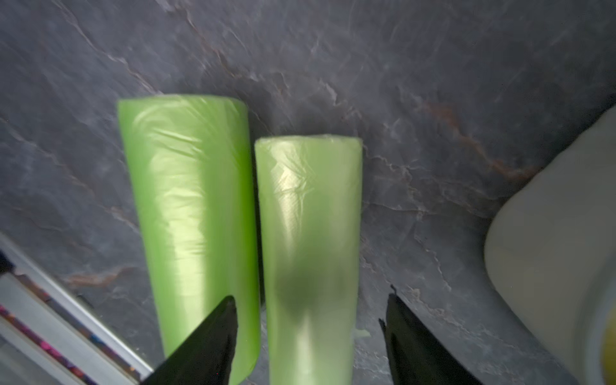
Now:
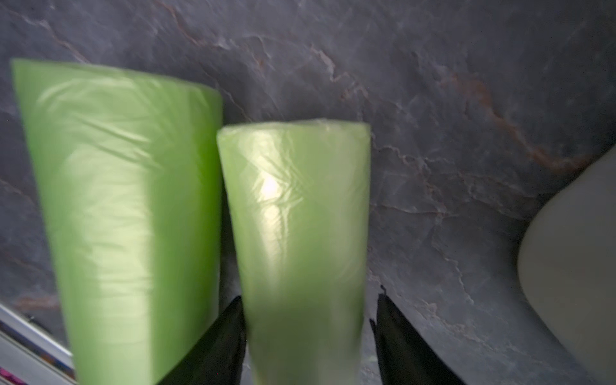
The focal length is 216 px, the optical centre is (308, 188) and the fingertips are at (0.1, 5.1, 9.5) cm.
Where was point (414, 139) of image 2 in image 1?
[398, 151]
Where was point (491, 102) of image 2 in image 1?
[457, 124]
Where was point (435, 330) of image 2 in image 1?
[420, 313]
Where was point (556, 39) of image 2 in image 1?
[503, 79]
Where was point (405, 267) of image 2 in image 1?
[392, 256]
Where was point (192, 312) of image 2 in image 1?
[235, 275]
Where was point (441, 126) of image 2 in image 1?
[419, 142]
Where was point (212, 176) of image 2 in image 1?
[245, 167]
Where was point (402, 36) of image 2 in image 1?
[387, 74]
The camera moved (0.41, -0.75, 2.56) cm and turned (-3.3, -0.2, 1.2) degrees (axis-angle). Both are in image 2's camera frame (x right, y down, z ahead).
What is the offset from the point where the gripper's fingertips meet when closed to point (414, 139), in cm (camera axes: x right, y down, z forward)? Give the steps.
In image 1: (398, 151)
Lens distortion: small
Corrected for the turn = (398, 151) rotated by (3.3, 0.2, -1.2) degrees = (399, 136)
Disparity in x = 399 - 414 = -15 px
Pixels from centre = 399 - 308 = 91 px
Depth = (focal length · move right - pixels from centre · move ahead) / disparity = (216 · 0.41 - 91 · 2.56) / (-15) = (88.56 - 232.96) / (-15) = -144.4 / (-15) = 9.6 cm
Right of the camera ≈ 4.7 cm
Down from the camera ≈ -2.0 cm
From the fingertips = (right, down, depth) - fingertips = (4.7, -2.0, 9.6) - (0.1, 5.1, 9.5) = (4.6, -7.1, 0.1) cm
Would the fingertips close on that exact spot? no
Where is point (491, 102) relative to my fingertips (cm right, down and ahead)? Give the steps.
In image 1: (457, 124)
Lens distortion: small
Corrected for the turn = (457, 124) rotated by (3.3, 0.2, -1.2) degrees = (460, 107)
Disparity in x = 460 - 491 = -31 px
Pixels from centre = 460 - 308 = 152 px
Depth = (focal length · move right - pixels from centre · move ahead) / disparity = (216 · 0.41 - 152 · 2.56) / (-31) = (88.56 - 389.12) / (-31) = -300.56 / (-31) = 9.7 cm
Right of the camera ≈ 8.2 cm
Down from the camera ≈ -3.6 cm
From the fingertips = (right, down, depth) - fingertips = (8.2, -3.6, 9.7) - (0.1, 5.1, 9.5) = (8.1, -8.7, 0.2) cm
Would the fingertips close on that exact spot? no
